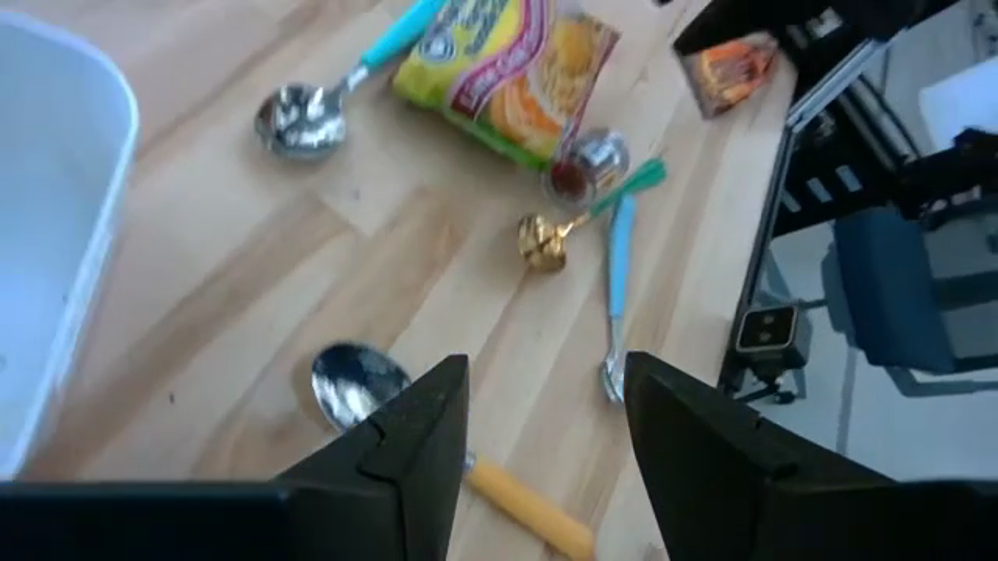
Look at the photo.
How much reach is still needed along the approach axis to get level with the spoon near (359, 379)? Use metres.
Around 0.103 m

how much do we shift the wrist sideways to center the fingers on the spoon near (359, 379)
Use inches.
Left by 3.0 in

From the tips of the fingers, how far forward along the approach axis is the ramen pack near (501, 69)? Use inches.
Around 8.6 in

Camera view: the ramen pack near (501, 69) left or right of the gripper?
Left

